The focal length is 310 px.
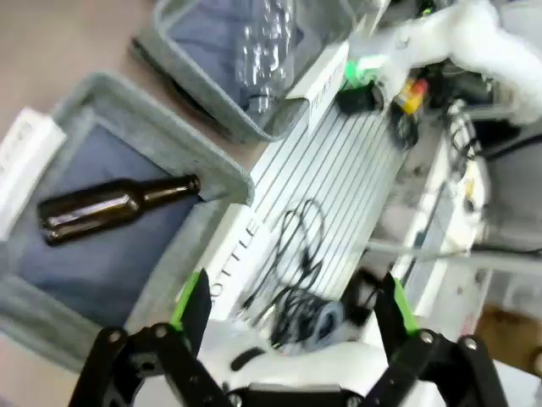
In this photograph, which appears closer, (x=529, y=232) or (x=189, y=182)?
(x=189, y=182)

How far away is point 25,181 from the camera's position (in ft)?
0.74

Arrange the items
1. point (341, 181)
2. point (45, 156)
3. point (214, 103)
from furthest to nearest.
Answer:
point (341, 181) → point (214, 103) → point (45, 156)

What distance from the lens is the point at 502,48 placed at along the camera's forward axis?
1.465 feet

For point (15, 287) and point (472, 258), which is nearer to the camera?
point (15, 287)

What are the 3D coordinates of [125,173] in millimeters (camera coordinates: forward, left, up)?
(343, 177, 42)

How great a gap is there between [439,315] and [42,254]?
109.4 centimetres

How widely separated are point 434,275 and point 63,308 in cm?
102.3

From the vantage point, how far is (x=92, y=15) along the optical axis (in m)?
0.29

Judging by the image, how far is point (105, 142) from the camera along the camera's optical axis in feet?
1.06

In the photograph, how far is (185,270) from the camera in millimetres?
361

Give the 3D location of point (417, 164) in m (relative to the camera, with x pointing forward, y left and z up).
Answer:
(1.020, -0.530, 0.159)

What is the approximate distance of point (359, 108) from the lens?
0.72 meters

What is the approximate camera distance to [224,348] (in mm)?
433

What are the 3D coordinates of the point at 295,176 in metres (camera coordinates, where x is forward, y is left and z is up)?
(0.687, -0.055, 0.070)

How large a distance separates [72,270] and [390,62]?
2.627ft

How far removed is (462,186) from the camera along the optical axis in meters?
1.02

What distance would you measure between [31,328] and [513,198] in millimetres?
3168

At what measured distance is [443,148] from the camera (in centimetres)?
91.1

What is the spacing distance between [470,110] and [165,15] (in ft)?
3.13

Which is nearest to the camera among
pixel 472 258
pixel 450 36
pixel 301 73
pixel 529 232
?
pixel 301 73

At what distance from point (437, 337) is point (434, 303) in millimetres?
1037

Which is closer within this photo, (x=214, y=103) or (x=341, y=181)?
(x=214, y=103)
